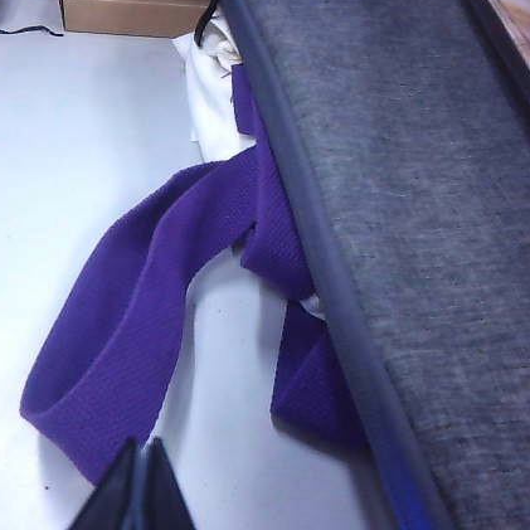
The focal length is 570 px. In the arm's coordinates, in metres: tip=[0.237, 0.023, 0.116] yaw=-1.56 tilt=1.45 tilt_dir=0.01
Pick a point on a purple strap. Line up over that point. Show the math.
Purple strap: pixel (151, 302)
Going straight down, the gripper lands: below the picture
Offset right in the picture ≈ -0.008 m
Offset up in the picture ≈ 0.101 m
Picture right, in the arm's axes = (cos(yaw), sin(yaw)) = (cos(-1.56), sin(-1.56)) = (0.011, -1.000)
Picture up, in the arm's axes = (-sin(yaw), cos(yaw)) = (1.000, 0.011)
Move = offset right * picture right + offset up * picture up = -0.008 * (0.011, -1.000) + 0.101 * (1.000, 0.011) = (0.101, 0.009) m
Target = tip + move = (0.237, 0.023) + (0.101, 0.009) = (0.338, 0.032) m
Distance to move = sqrt(0.101^2 + 0.009^2) = 0.101 m
Lined up before the move (within 0.02 m)? 0.101 >= 0.02, so no
